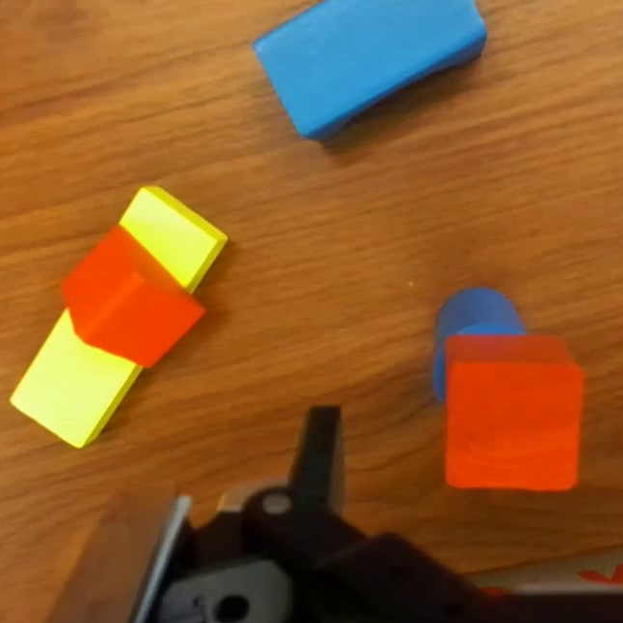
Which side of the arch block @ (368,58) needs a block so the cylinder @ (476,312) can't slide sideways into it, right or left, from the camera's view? Right.
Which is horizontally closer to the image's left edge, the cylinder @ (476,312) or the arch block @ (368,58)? The arch block.
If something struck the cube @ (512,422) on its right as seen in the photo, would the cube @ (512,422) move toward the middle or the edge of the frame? The middle.
